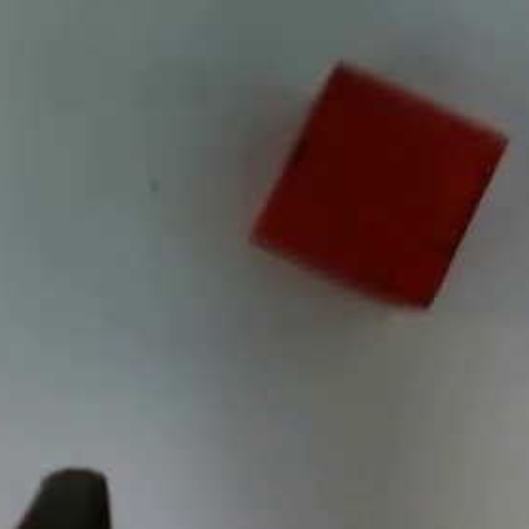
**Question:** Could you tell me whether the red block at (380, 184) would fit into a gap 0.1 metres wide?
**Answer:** Yes.

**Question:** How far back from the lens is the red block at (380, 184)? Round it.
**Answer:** 0.29 metres.

